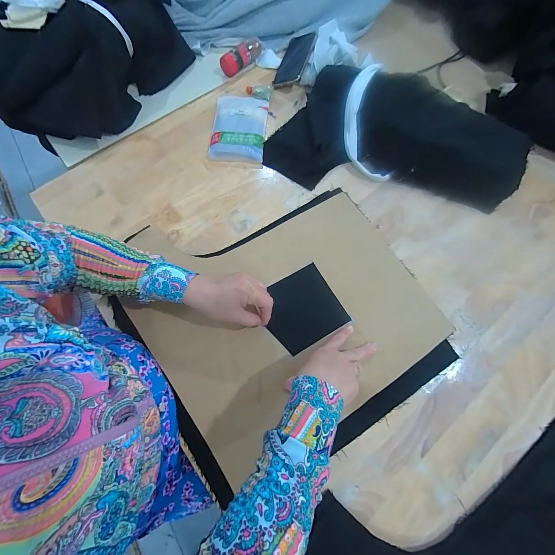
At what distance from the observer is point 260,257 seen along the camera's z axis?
0.43m

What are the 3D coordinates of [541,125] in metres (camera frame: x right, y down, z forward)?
(0.539, -0.310, 0.513)

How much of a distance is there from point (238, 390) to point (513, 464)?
1.280ft

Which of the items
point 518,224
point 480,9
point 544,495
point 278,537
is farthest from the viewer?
point 480,9

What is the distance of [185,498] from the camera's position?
0.38 metres

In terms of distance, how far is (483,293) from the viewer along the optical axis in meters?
0.43

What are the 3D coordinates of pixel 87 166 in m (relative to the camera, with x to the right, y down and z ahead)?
(-0.395, -0.231, 0.524)

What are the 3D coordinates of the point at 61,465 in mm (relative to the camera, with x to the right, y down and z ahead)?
(-155, 135, 180)

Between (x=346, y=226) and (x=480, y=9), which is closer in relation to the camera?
(x=346, y=226)

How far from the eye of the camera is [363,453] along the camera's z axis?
0.35m

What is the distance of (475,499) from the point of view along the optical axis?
1.096ft

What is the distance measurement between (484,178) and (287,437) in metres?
0.55

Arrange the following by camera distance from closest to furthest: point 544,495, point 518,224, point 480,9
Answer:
point 544,495 → point 518,224 → point 480,9

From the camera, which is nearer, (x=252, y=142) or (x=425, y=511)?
(x=425, y=511)

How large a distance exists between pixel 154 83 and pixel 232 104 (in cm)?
20.4

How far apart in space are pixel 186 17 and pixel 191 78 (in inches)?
6.29

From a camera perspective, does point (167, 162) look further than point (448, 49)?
No

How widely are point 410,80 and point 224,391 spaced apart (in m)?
0.64

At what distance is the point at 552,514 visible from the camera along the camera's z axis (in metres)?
0.30

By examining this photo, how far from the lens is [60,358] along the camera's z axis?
223 millimetres

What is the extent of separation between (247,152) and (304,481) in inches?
20.85

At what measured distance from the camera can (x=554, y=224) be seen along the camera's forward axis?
18.41 inches

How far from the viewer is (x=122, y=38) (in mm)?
511
